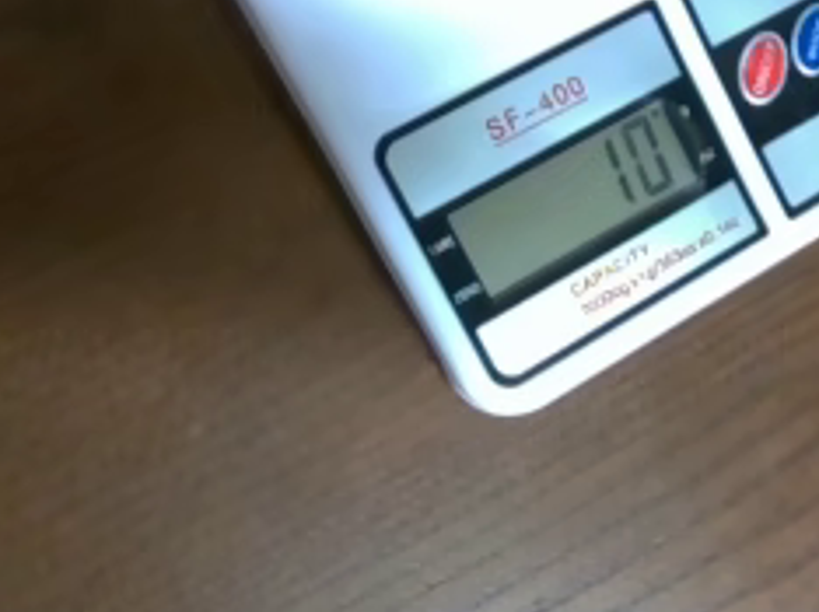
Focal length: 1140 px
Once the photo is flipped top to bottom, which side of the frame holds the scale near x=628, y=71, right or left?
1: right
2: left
1
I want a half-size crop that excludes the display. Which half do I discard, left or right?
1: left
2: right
2
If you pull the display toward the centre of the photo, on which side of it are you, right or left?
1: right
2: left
2
